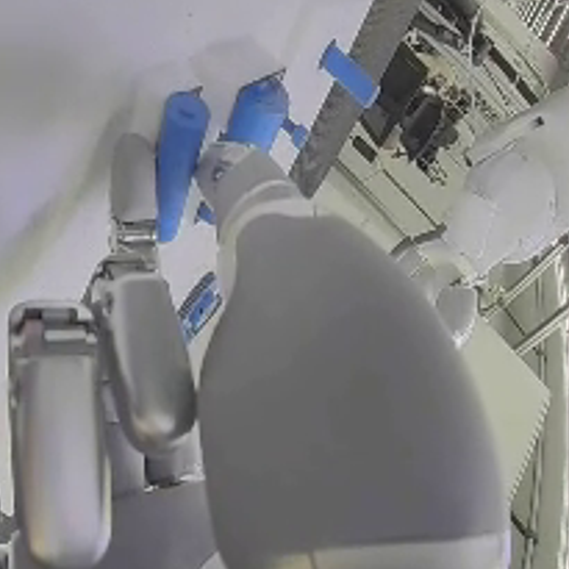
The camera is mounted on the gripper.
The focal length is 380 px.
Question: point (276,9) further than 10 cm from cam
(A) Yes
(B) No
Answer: A

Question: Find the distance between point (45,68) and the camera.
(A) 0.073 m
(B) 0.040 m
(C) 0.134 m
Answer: A

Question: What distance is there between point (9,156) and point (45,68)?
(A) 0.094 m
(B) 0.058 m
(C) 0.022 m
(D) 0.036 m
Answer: C

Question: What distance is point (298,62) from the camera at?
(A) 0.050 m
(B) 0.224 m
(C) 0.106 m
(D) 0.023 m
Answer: B

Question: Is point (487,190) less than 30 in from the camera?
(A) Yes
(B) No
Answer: A

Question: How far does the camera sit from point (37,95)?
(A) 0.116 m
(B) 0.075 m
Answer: B

